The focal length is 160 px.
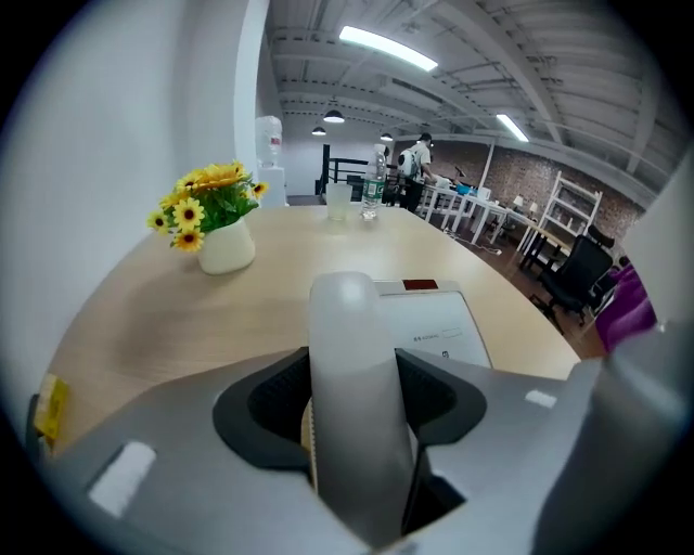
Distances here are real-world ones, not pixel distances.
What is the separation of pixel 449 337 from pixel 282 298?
0.202m

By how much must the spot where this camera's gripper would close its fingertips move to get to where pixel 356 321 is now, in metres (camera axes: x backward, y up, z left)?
(0.015, 0.025, 0.004)

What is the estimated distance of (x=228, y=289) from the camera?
214 millimetres

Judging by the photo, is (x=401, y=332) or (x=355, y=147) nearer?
(x=401, y=332)

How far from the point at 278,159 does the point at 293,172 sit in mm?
4175

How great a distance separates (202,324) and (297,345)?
13.0 cm

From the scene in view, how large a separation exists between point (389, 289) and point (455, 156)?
608.7 cm

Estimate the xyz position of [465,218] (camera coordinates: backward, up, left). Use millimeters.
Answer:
(-4235, 1687, -3554)

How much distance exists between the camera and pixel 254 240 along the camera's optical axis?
342 mm

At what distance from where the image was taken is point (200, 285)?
0.211m

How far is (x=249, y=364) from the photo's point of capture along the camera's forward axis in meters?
0.061

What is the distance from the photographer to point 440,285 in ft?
0.526

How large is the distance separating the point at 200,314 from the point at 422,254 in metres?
0.434

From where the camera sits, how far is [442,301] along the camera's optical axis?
14.7 centimetres

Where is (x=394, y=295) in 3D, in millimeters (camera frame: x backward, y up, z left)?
(-147, -20, -42)

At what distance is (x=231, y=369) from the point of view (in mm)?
55

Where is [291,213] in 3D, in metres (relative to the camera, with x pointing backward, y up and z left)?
(-0.511, 0.203, 0.191)

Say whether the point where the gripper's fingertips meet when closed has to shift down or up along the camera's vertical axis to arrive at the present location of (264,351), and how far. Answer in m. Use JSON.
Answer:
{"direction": "down", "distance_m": 0.029}

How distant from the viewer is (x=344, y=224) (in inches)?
18.01

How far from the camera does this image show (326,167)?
355.5 centimetres

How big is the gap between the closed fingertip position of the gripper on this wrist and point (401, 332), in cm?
3.9

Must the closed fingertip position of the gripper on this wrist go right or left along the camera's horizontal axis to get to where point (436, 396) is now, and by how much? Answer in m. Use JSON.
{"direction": "right", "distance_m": 0.029}

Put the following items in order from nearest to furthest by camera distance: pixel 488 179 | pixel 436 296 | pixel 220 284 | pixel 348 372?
pixel 348 372, pixel 436 296, pixel 220 284, pixel 488 179

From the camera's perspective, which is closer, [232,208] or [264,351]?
[264,351]

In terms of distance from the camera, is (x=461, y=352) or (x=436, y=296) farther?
(x=436, y=296)

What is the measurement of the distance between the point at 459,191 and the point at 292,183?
4769 mm

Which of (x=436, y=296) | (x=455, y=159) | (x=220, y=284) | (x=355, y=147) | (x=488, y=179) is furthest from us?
(x=355, y=147)
